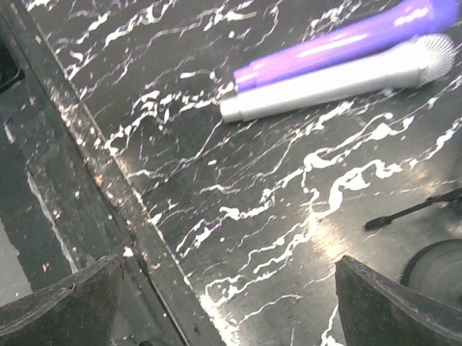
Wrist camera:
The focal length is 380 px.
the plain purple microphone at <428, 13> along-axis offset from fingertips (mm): 311
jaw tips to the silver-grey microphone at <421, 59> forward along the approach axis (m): 0.27
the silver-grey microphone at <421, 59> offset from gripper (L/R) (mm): 184 right
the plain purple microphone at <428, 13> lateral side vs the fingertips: right
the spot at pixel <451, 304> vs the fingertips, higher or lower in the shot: lower
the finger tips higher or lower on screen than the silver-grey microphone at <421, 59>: lower
